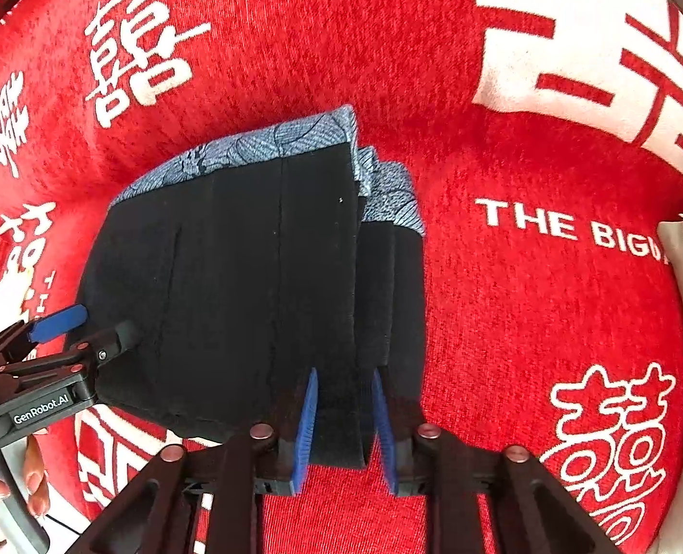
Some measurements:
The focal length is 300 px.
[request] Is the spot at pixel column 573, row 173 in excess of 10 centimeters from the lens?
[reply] Yes
